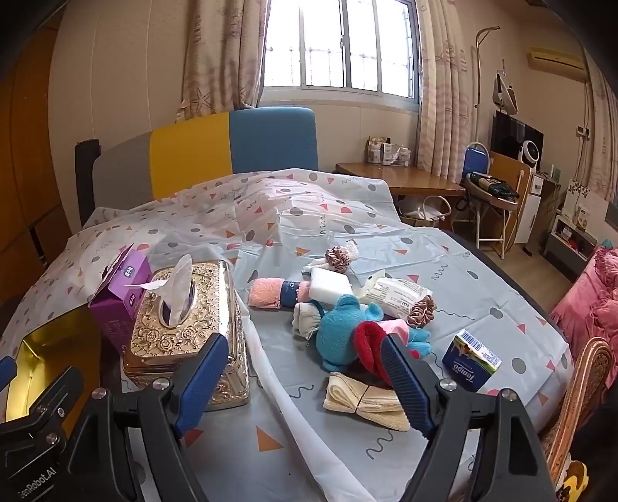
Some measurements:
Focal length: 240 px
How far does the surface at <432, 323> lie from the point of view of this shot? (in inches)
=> 13.2
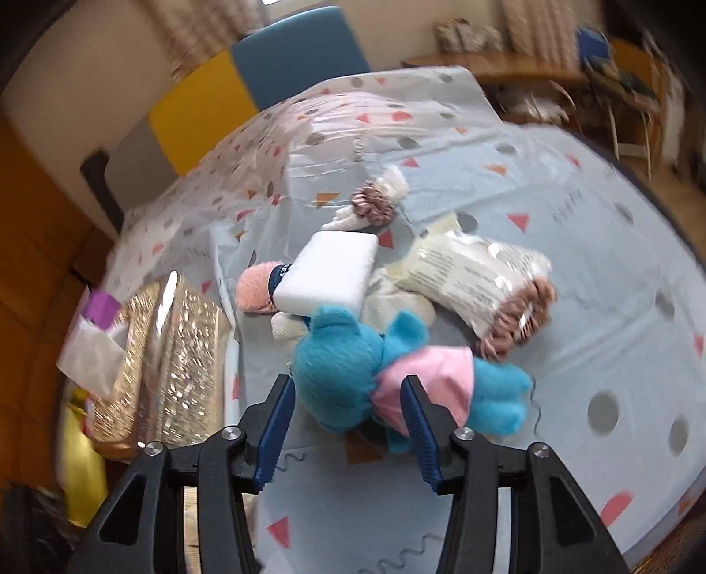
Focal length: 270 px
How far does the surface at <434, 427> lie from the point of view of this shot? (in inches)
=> 3.2
